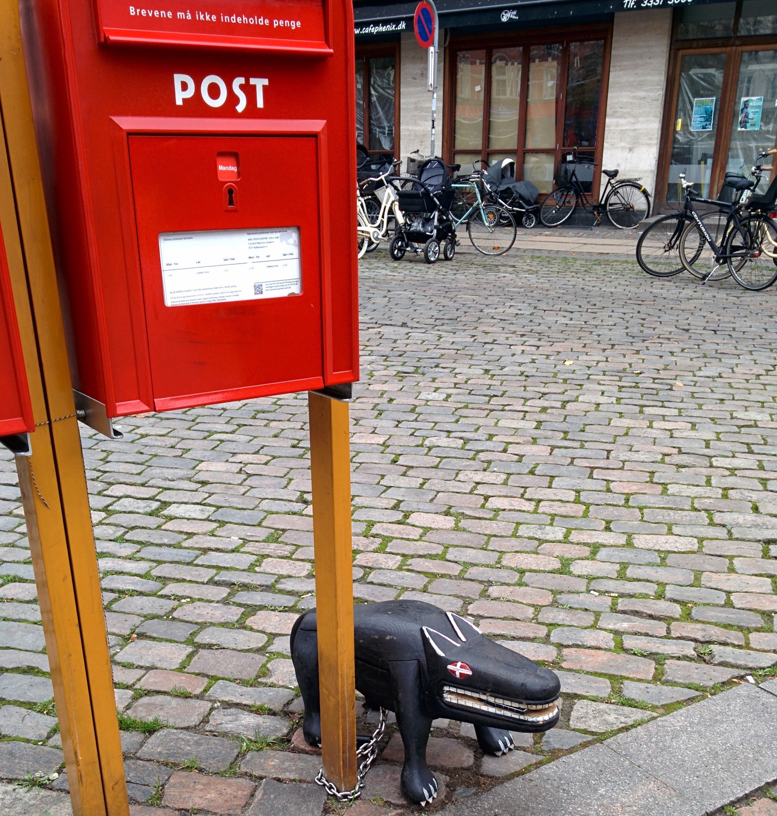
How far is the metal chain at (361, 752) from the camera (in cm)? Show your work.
Opposite edges: (388, 712), (316, 784)
Actual size ≈ 29.5 cm
Size in pixels = √((388 − 316)² + (784 − 712)²) = 102 px
Focal length ≈ 840 px
Distance = focal length × actual size / size in pixels = 840 × 29.5 / 102 = 242.9 cm
